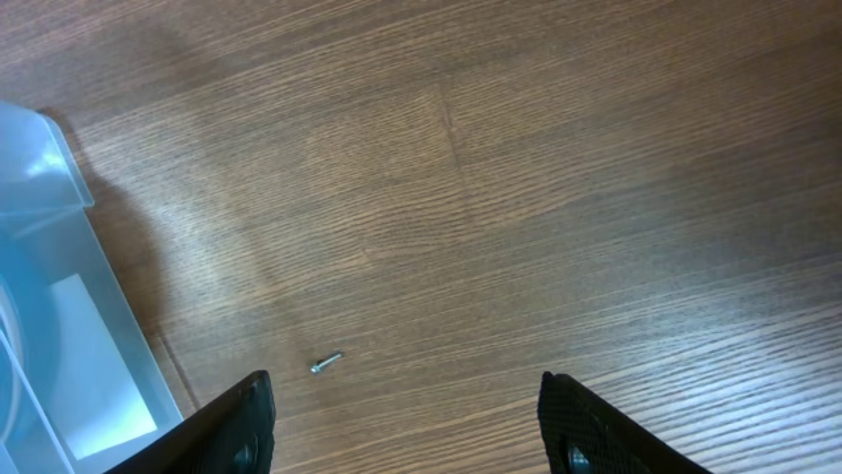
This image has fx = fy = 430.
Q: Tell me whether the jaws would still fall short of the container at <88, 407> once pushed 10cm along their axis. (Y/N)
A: Y.
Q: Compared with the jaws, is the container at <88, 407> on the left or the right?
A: Relative to my fingers, the container at <88, 407> is on my left.
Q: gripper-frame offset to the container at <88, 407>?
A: The fingertips will meet the container at <88, 407> after a gripper-frame move of 23.5cm to the left, 16.5cm down and 14.9cm forward.
